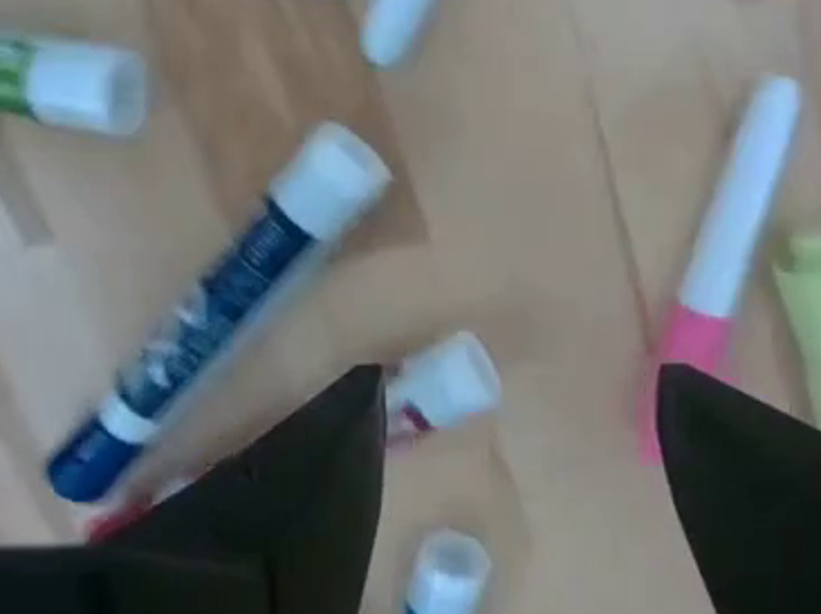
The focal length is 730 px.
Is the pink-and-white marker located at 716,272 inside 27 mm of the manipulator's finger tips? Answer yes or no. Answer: No
